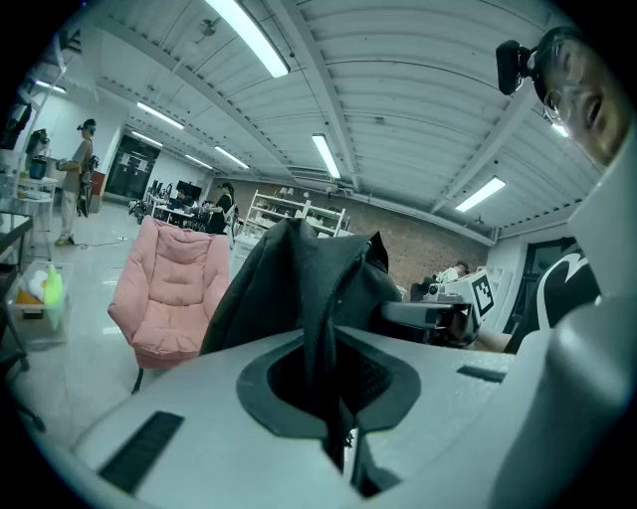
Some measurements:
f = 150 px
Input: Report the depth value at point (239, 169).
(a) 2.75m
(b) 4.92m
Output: (b)
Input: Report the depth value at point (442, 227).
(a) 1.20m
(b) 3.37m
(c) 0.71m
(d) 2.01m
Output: (b)
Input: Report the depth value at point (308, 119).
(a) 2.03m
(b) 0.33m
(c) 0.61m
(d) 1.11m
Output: (a)
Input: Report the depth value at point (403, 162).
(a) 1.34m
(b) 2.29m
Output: (b)
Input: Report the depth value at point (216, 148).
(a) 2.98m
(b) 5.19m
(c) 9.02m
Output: (a)
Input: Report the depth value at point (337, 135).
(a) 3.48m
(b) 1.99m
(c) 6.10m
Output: (b)
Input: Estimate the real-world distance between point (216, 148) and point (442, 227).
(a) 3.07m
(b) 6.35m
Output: (b)
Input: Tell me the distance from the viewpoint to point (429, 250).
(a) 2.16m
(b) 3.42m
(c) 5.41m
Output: (b)
